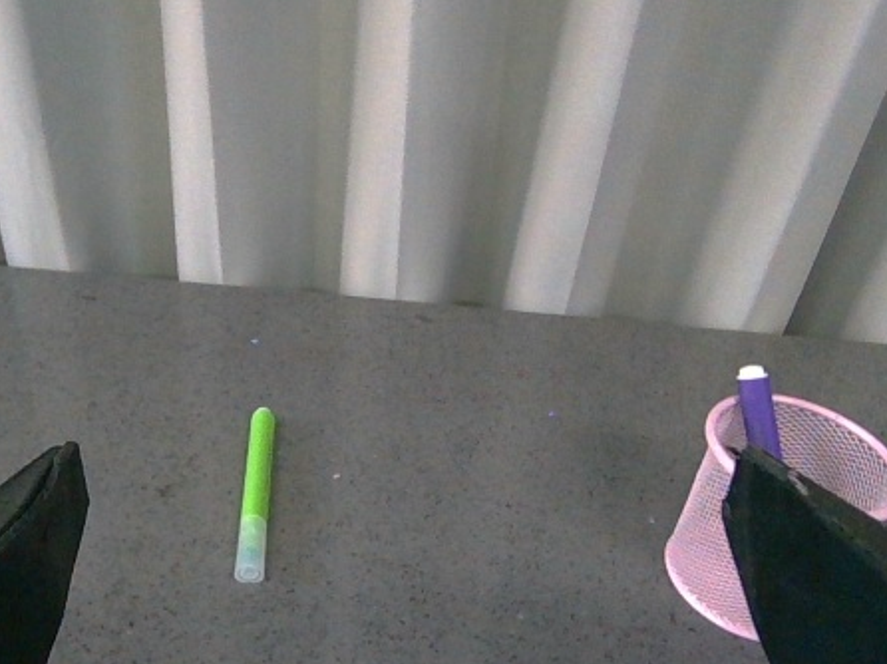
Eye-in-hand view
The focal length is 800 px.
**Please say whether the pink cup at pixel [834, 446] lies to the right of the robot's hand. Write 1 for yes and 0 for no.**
1

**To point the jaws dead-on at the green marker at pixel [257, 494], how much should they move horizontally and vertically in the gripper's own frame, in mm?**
left 49, down 258

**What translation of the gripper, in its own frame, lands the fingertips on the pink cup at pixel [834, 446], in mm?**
right 257, down 197, forward 243

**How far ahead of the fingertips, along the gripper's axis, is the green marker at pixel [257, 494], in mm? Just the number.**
275

